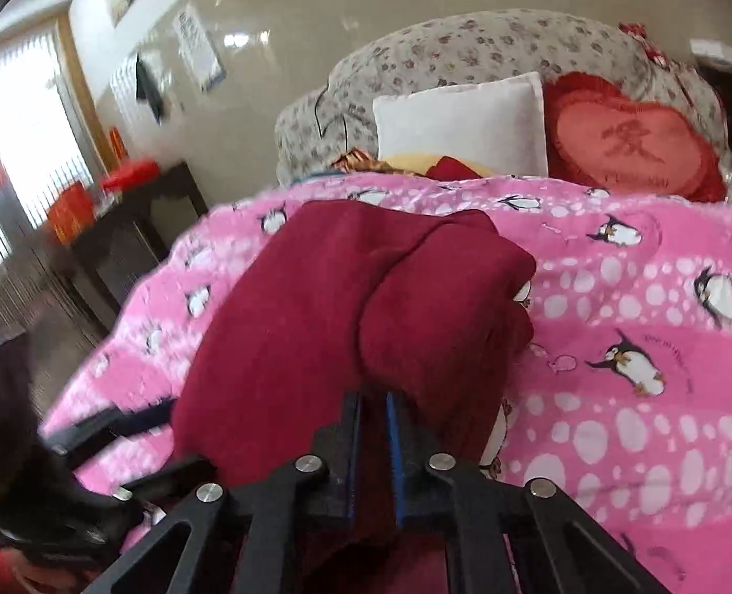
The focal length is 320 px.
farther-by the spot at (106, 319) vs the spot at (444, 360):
1579 millimeters
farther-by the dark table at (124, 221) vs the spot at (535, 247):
1038 millimeters
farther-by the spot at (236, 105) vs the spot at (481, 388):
1082 millimeters
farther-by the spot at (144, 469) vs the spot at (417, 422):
101 millimeters
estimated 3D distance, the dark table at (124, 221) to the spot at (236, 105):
804 millimeters
